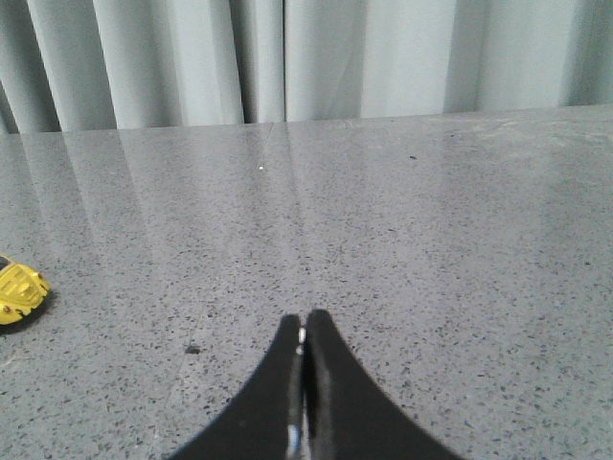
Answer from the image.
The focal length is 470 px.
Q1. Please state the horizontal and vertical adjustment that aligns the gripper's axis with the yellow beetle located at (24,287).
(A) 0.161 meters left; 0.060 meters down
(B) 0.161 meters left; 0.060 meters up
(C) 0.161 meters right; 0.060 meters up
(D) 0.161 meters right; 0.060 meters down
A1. (A)

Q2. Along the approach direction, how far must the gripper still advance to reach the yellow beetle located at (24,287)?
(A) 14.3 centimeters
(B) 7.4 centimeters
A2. (A)

